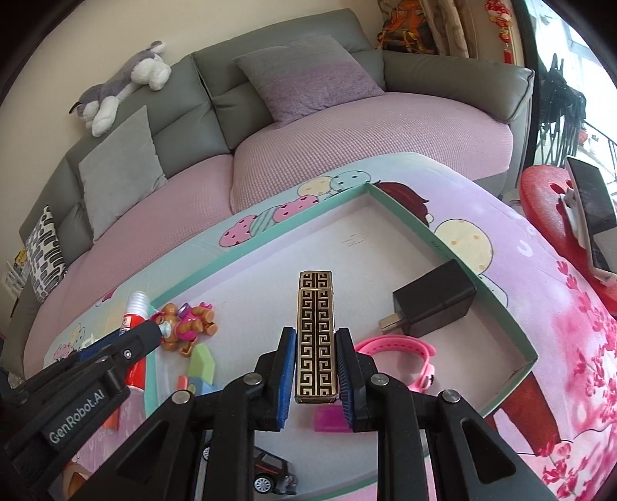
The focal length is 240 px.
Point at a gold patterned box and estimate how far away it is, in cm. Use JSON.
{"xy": [316, 367], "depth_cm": 10.0}
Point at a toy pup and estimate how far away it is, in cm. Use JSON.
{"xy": [183, 324], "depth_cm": 19.8}
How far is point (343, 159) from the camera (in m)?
0.41
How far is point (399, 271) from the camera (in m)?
0.20
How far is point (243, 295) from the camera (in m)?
0.23
